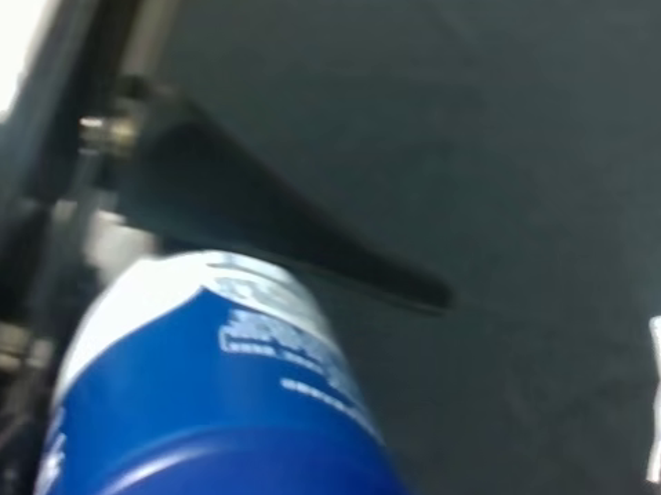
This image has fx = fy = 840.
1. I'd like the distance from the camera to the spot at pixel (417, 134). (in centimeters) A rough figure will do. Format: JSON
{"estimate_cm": 50}
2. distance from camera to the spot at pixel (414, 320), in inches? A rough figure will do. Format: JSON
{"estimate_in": 19}
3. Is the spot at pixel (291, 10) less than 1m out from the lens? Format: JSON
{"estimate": true}
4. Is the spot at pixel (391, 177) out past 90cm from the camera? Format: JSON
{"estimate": false}
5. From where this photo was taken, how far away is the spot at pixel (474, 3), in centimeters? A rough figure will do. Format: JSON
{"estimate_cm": 50}
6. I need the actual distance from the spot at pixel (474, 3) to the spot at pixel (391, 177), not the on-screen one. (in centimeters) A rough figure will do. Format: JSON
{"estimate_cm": 11}
